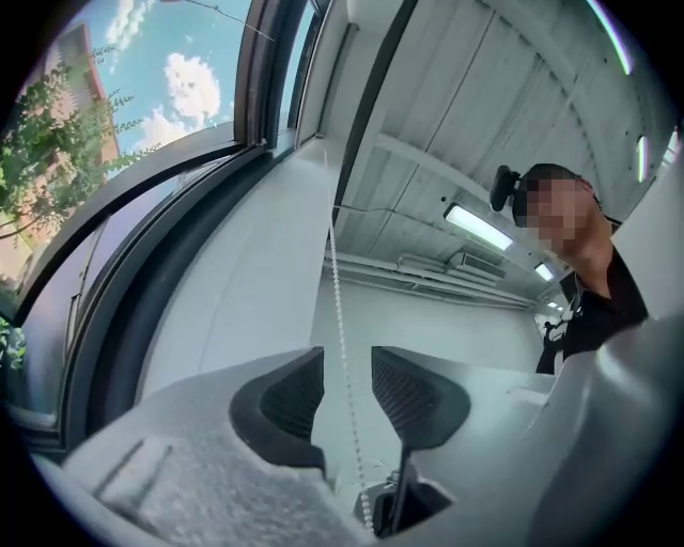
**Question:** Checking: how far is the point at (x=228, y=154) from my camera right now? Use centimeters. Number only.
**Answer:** 34.2

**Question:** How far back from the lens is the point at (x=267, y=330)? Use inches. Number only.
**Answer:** 7.8

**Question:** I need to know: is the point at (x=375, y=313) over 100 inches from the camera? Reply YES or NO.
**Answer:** NO

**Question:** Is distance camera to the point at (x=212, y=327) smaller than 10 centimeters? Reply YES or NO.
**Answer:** NO

